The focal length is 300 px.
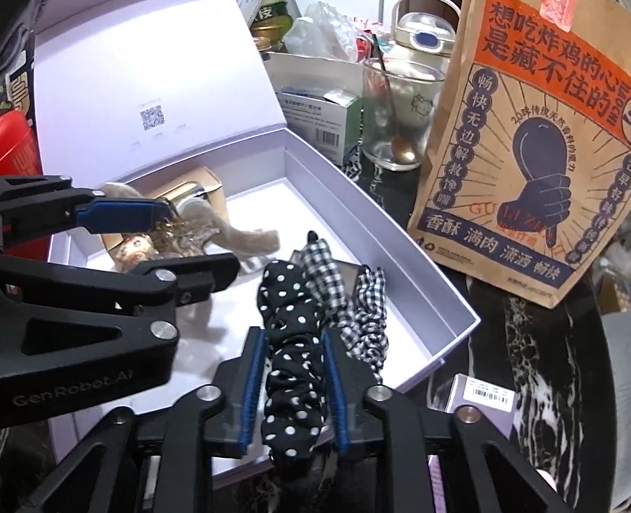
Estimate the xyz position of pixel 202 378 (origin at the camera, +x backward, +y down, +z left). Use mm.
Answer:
(-164, 76, 69)

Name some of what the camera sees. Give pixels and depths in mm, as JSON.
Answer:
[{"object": "checked scrunchie", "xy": [363, 309], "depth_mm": 175}, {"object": "black polka-dot scrunchie", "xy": [290, 328], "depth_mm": 114}]

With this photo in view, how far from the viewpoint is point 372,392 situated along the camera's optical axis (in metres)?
0.078

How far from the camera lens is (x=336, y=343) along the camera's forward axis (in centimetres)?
10.5

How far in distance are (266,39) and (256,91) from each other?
0.195 m

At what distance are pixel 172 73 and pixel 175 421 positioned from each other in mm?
266

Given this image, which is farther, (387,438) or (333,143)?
(333,143)

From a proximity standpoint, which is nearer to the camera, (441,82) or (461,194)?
(461,194)

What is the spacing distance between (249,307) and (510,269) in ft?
0.648

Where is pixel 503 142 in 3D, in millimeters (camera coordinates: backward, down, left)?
(-141, -66, -111)

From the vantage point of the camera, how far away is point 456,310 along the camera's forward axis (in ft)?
0.480

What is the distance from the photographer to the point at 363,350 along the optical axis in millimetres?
151

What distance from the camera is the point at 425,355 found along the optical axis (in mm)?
176

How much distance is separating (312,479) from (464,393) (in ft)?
0.329

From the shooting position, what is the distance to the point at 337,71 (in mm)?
259

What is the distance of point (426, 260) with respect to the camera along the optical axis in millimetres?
158

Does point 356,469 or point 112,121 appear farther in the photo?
point 112,121

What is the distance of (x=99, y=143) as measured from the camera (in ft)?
0.616
